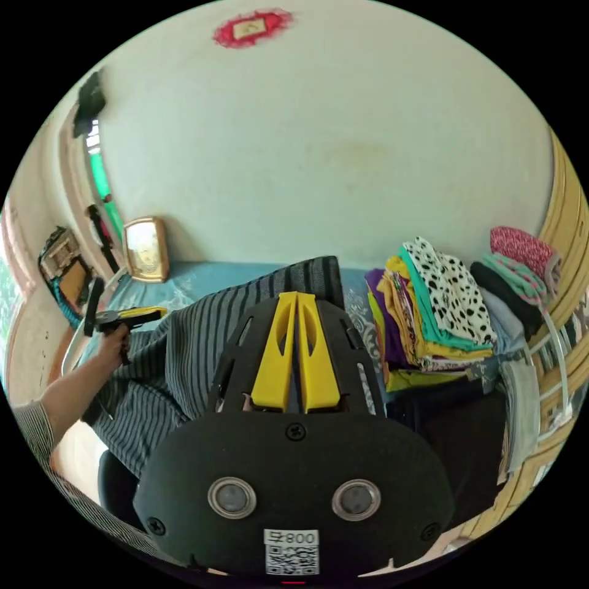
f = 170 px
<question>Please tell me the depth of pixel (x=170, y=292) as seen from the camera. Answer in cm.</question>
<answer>70.9</answer>
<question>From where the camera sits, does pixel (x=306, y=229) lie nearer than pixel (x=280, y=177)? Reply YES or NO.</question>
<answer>NO</answer>
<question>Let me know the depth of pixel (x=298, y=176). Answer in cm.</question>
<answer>46.9</answer>
